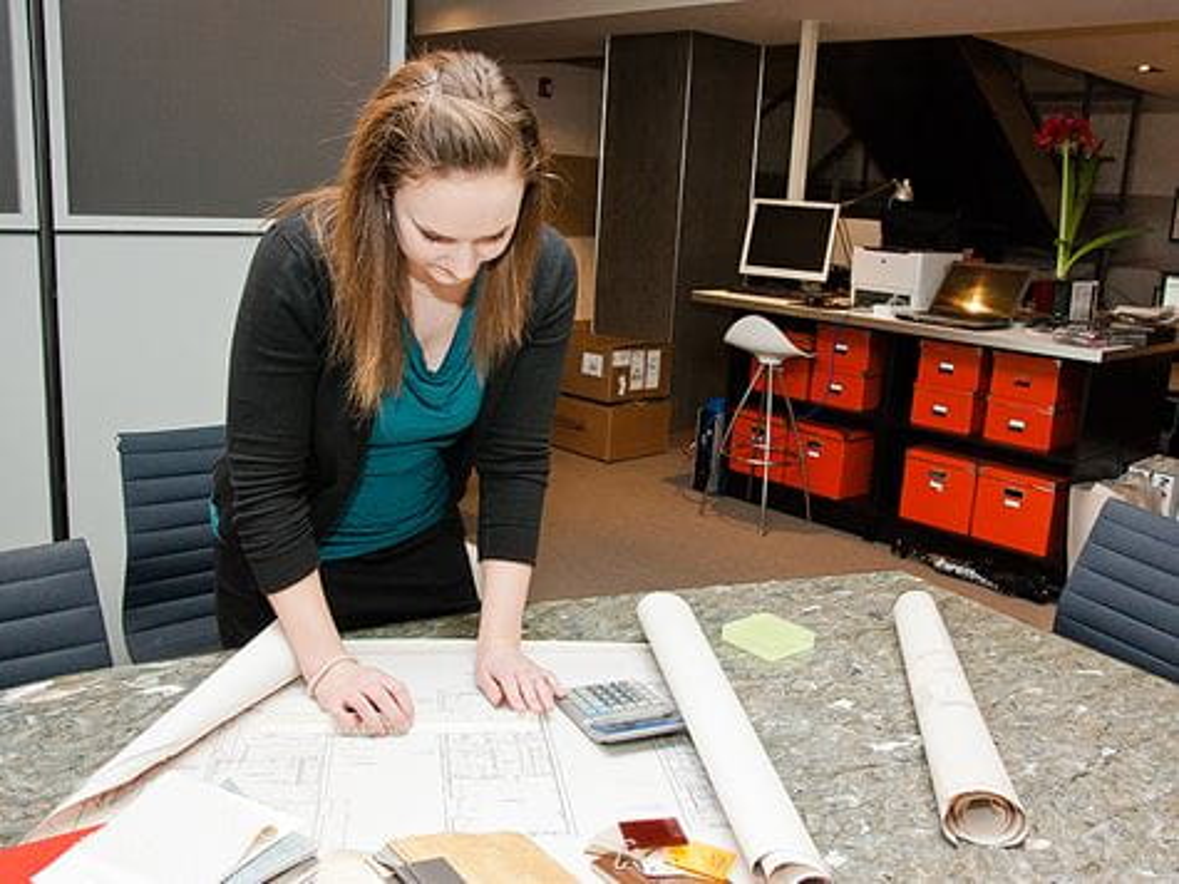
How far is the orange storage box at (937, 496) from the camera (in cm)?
416.8
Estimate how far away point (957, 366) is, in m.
4.121
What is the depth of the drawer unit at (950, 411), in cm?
416.0
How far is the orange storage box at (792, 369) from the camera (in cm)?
468.8
